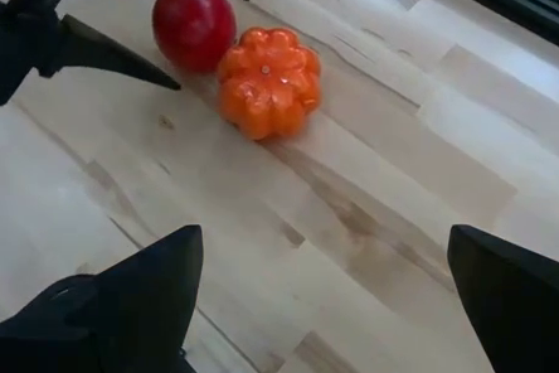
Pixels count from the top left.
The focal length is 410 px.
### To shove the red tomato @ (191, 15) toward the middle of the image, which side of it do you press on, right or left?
left

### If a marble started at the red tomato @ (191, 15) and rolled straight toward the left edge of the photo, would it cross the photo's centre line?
no

